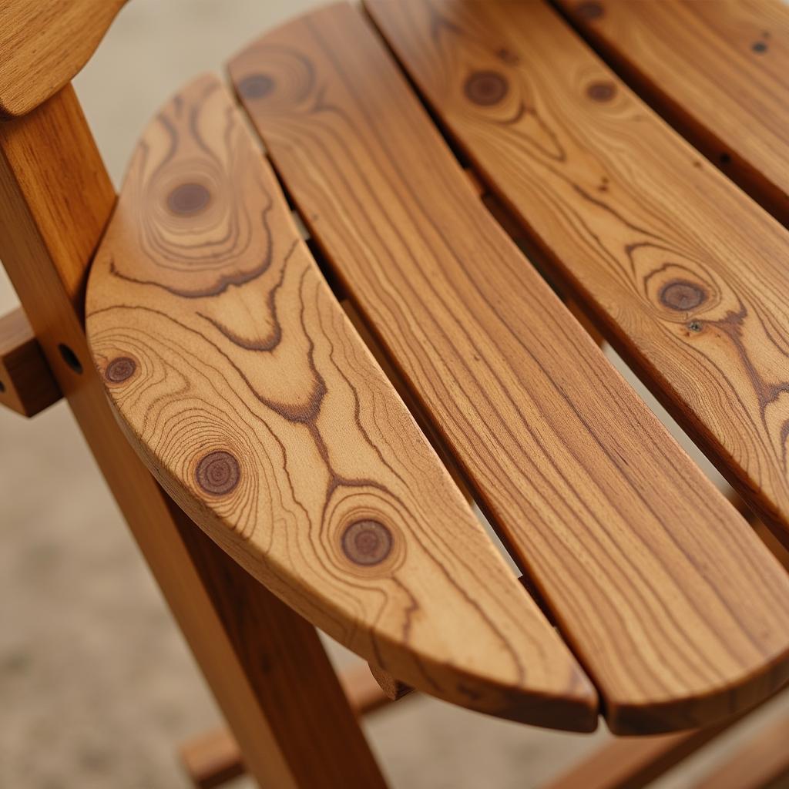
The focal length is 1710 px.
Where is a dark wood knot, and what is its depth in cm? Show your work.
Pixel: (682, 295)
Endpoints: (660, 294), (706, 296)
Apparent size = sqrt((706 - 660)**2 + (296 - 294)**2) = 46 px
Actual size ~ 2.0 cm
Distance = focal length * actual size / apparent size = 1710 * 2.0 / 46 = 74.3 cm
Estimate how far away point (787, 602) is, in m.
0.639
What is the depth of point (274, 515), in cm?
67.7
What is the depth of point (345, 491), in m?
0.683
